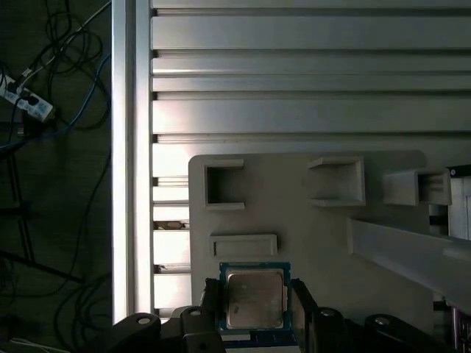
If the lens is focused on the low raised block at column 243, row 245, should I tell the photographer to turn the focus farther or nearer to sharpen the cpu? Nearer.
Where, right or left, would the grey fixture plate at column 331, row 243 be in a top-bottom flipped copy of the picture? Right.
